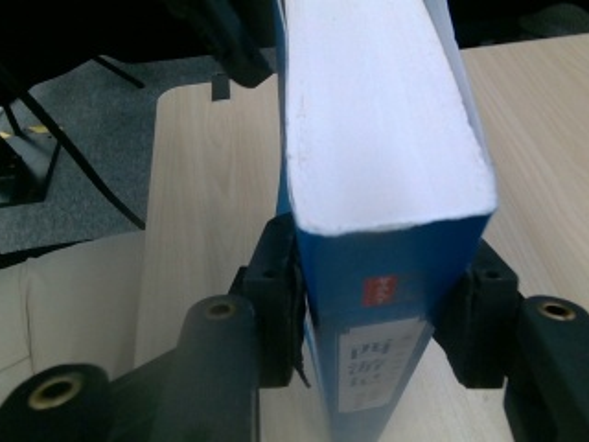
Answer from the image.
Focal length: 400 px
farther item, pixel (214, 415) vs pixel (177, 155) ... Pixel (177, 155).
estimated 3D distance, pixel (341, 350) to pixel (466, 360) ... 2.7 centimeters.
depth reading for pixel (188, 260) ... 34.1 centimeters.
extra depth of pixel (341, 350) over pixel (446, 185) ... 3.1 centimeters.
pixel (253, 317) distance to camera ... 7.0 centimeters.
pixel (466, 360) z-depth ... 7.6 centimeters.
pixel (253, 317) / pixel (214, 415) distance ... 2.2 centimeters.
